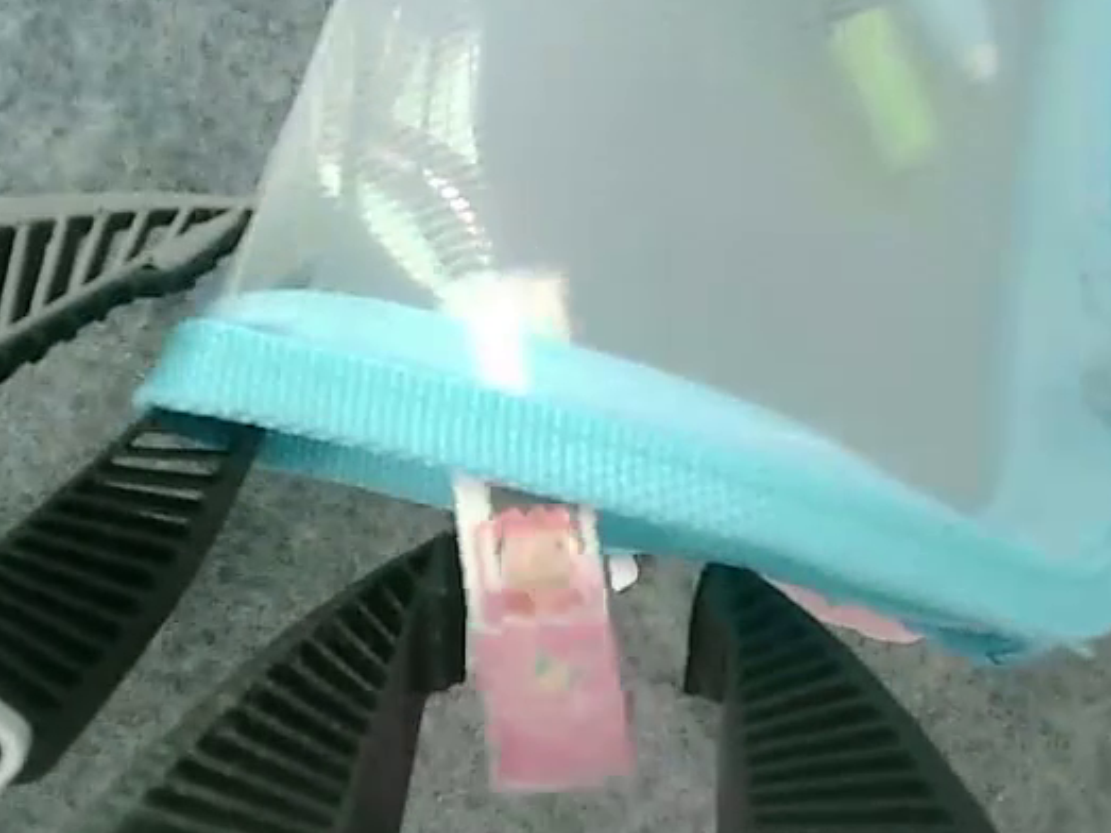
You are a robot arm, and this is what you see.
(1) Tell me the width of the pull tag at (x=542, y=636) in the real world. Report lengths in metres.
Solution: 0.016
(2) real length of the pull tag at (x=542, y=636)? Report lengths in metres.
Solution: 0.036
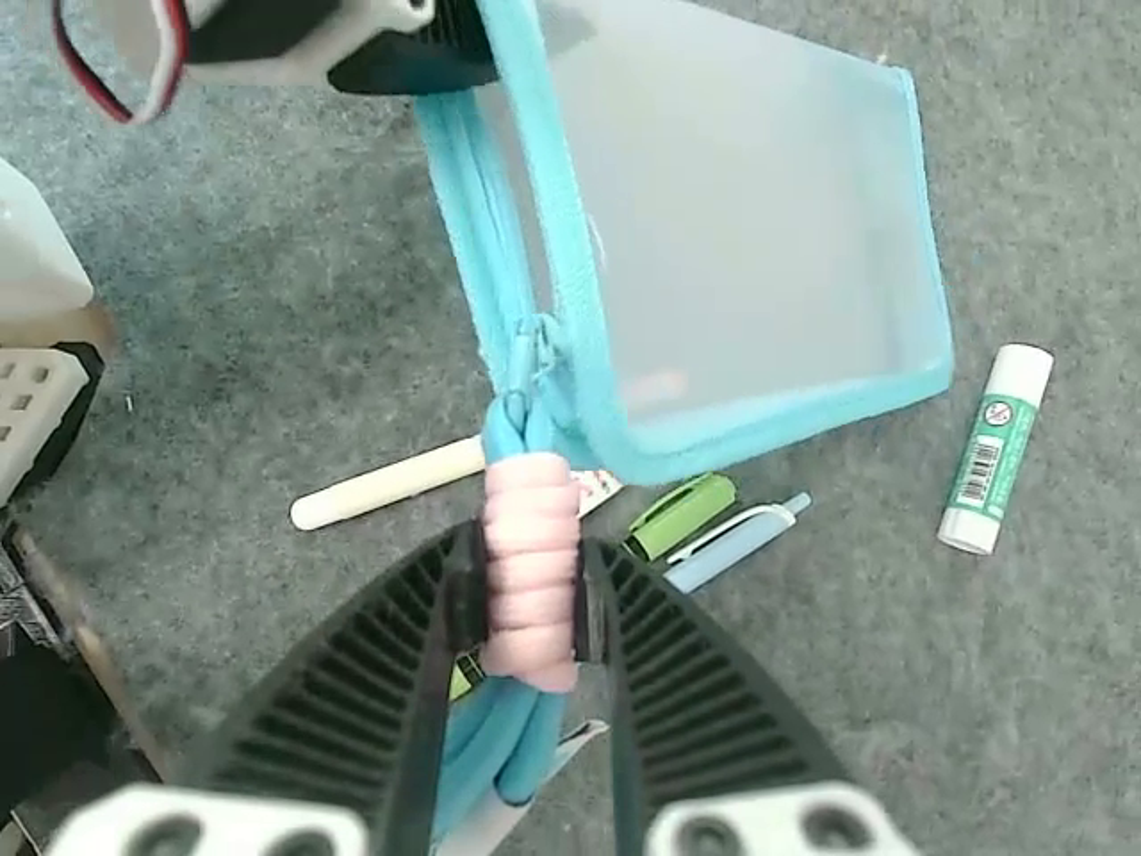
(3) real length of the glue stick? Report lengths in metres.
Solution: 0.083
